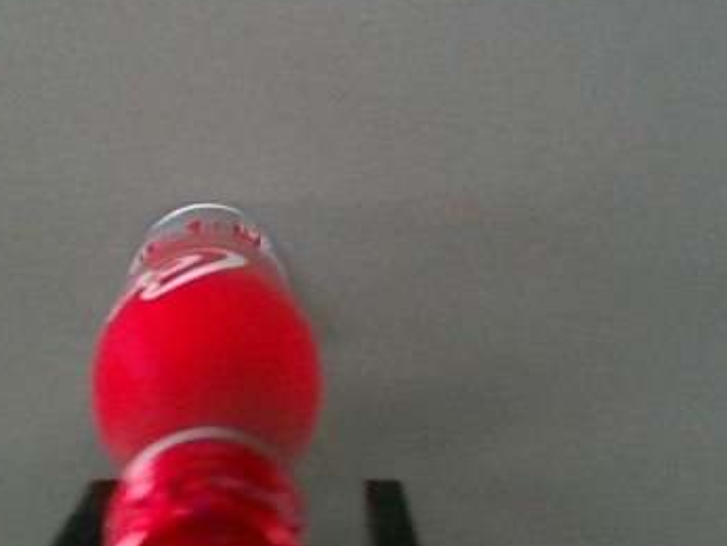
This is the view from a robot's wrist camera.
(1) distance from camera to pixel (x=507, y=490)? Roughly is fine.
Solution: 32 centimetres
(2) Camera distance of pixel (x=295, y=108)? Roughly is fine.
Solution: 27 centimetres
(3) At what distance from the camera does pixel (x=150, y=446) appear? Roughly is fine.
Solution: 14 centimetres
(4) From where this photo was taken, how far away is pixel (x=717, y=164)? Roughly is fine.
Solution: 30 centimetres
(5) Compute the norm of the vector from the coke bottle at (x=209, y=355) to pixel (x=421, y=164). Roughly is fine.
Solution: 14 centimetres
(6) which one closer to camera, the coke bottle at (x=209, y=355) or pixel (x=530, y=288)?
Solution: the coke bottle at (x=209, y=355)
